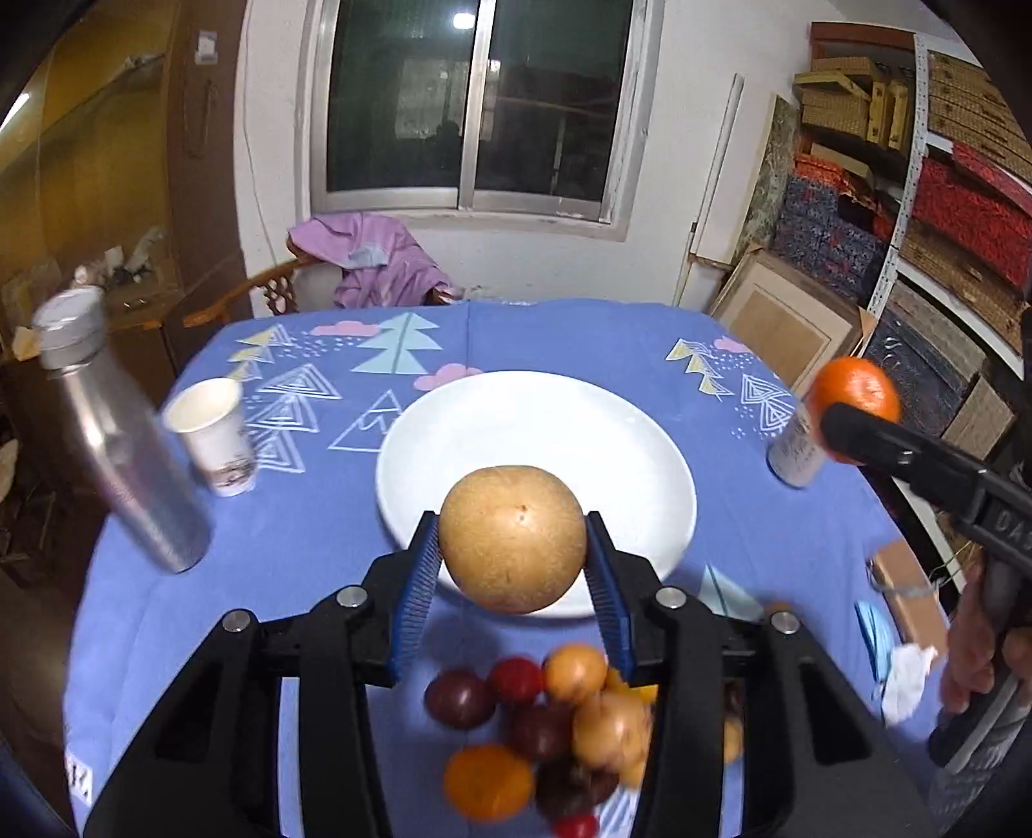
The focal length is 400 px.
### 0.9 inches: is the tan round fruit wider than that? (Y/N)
Y.

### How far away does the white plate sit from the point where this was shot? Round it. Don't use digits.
Fifteen inches.

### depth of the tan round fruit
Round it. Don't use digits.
Four inches.

